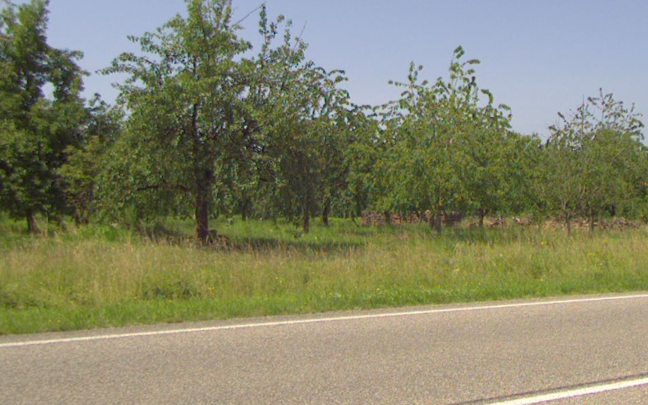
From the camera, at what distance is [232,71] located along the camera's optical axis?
731 inches

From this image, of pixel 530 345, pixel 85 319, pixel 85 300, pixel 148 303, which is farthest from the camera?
pixel 85 300

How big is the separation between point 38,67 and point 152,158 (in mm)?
8470

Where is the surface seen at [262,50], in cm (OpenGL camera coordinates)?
(-173, 410, -1997)

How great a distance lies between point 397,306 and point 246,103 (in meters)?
8.46

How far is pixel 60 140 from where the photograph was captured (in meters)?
25.4

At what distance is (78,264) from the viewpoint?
11515mm

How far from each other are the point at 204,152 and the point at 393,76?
9522mm

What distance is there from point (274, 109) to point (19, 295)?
8395 millimetres

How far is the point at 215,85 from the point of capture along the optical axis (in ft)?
57.3

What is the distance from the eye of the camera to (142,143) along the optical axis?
1695 cm

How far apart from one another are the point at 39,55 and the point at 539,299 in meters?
22.4

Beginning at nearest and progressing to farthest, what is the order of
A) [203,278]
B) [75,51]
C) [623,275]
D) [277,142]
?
1. [203,278]
2. [623,275]
3. [277,142]
4. [75,51]

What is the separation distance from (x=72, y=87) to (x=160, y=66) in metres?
9.41

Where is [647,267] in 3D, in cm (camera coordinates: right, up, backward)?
(670, -129, -1443)

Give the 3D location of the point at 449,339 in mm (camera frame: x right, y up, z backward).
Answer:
(1371, -1432, -7694)

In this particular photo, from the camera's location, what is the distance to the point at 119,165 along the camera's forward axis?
1862 centimetres

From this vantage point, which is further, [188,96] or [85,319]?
[188,96]

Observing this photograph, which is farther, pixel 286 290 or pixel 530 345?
pixel 286 290

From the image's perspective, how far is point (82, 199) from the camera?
77.0ft

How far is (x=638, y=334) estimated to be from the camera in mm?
8112

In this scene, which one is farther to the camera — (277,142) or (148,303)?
(277,142)

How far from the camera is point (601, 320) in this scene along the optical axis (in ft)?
28.9
